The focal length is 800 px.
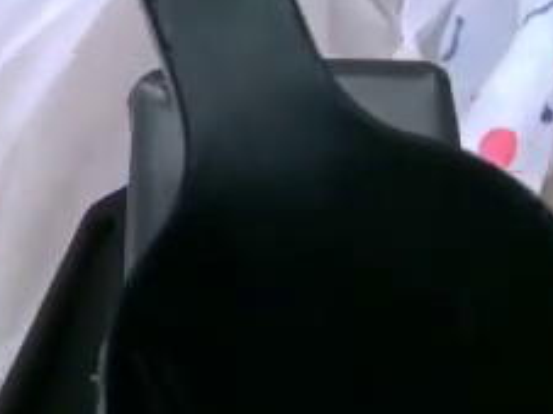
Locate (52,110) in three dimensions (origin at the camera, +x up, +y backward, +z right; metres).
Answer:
(0.036, -0.295, -0.085)

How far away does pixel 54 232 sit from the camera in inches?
12.05

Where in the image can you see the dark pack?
[356, 381]

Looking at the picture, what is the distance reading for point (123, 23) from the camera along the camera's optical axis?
0.304 meters

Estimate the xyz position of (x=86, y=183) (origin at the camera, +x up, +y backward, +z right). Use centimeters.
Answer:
(0.9, -30.9, -7.6)

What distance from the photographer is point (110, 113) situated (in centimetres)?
31.3

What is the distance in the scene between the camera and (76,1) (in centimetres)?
27.5

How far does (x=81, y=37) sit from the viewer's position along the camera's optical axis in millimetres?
288

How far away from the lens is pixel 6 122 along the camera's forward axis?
0.280 metres

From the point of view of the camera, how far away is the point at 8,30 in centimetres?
25.7

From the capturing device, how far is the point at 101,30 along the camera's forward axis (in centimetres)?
29.4
